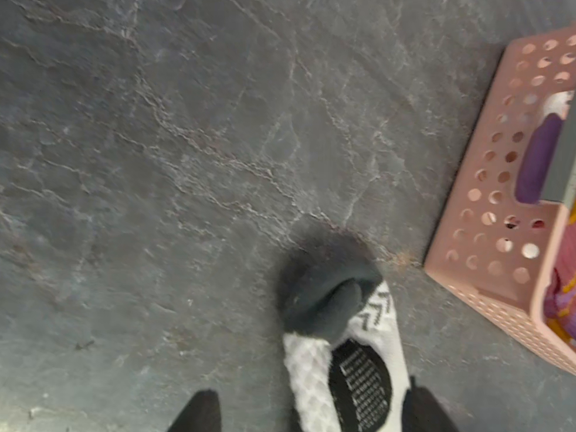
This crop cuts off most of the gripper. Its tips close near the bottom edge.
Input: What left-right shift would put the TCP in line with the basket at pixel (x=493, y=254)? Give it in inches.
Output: For the fingers to line up with the basket at pixel (x=493, y=254), the hand should shift 4.6 inches right.
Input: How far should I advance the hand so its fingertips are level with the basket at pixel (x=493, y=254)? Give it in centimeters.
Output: Looking down the gripper's axis, the fingertips are behind the basket at pixel (x=493, y=254) by 14.1 centimeters.
